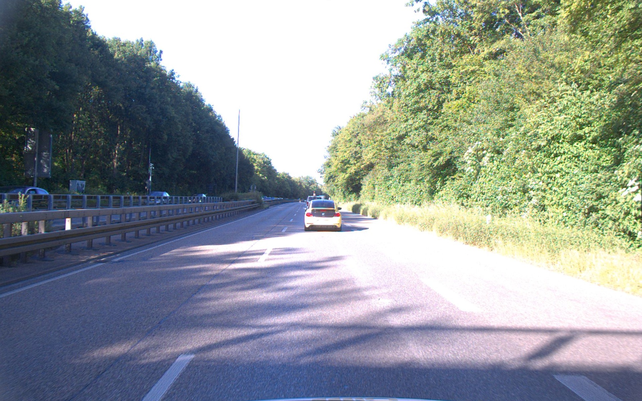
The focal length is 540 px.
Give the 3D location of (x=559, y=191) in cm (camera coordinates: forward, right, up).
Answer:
(1788, 773, 19)

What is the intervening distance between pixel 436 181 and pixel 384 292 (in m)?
30.0

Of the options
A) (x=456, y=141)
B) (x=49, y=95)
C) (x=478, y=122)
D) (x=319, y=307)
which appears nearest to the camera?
(x=319, y=307)

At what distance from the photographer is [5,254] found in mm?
9697

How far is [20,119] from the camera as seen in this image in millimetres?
41941

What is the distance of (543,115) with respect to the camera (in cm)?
1989

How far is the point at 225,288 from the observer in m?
9.21

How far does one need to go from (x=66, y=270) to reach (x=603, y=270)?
1104 cm

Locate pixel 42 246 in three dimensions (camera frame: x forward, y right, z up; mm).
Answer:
(11116, -5832, -975)

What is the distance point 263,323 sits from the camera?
6.71 meters

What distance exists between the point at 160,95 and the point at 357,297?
7333 centimetres

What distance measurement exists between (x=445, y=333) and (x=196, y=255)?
957cm

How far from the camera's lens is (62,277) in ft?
33.8

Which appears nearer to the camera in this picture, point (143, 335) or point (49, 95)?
point (143, 335)

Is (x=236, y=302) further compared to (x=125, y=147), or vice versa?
(x=125, y=147)

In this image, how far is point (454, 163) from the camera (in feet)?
118

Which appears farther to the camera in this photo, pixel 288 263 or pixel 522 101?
pixel 522 101

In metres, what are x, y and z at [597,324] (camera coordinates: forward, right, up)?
(6.87, 3.45, -1.55)

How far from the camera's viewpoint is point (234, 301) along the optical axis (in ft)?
26.8

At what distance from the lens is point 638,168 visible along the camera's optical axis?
41.6 feet

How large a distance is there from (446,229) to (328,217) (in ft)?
17.4

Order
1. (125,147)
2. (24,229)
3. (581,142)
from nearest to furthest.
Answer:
(24,229) < (581,142) < (125,147)

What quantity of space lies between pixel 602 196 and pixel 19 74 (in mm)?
31685
